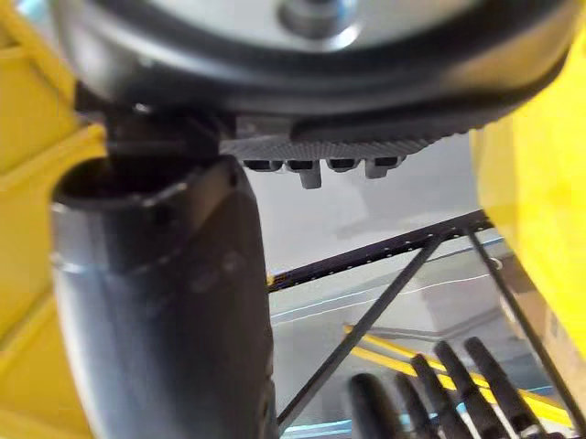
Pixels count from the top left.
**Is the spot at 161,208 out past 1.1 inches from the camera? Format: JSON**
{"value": true}

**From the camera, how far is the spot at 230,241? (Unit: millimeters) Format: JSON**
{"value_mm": 59}

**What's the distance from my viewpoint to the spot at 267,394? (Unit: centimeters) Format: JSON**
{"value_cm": 7.8}

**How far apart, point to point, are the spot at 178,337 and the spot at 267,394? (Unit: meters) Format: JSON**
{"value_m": 0.041}

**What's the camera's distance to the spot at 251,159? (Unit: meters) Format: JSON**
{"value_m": 0.092}

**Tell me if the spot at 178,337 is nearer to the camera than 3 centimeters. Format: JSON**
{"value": false}

